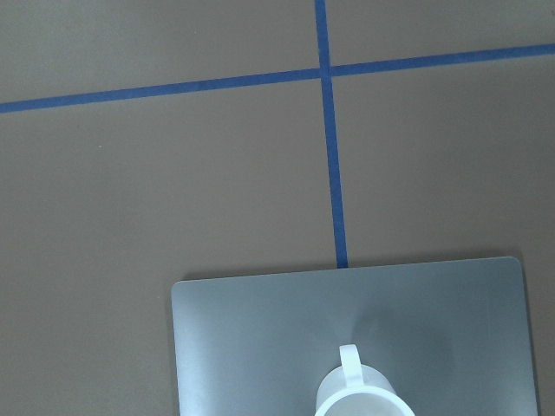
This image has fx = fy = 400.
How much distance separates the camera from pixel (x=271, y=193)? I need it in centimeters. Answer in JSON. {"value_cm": 37.0}
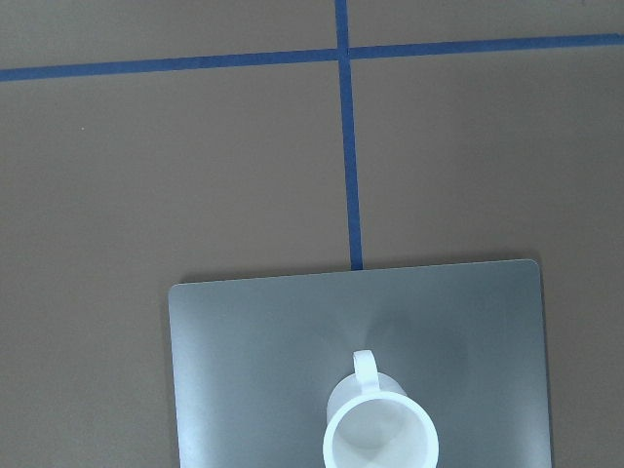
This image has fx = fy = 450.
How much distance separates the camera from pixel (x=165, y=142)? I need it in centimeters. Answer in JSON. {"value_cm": 37.6}
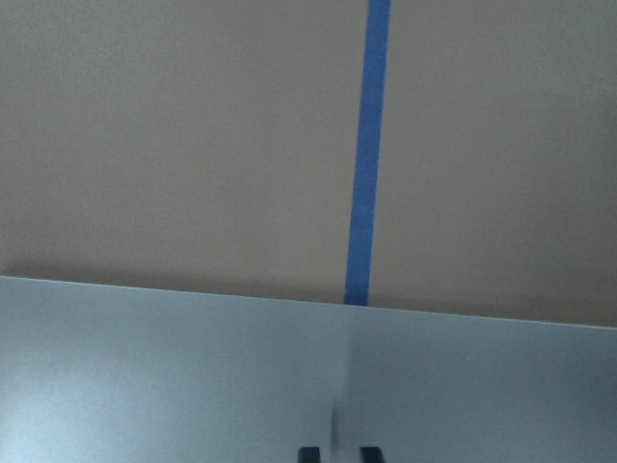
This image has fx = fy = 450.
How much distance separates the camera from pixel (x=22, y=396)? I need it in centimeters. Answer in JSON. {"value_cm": 17.3}
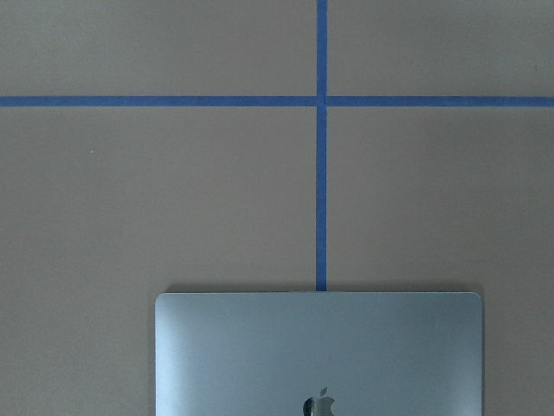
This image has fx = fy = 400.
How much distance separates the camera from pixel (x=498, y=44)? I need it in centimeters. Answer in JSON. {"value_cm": 38.2}
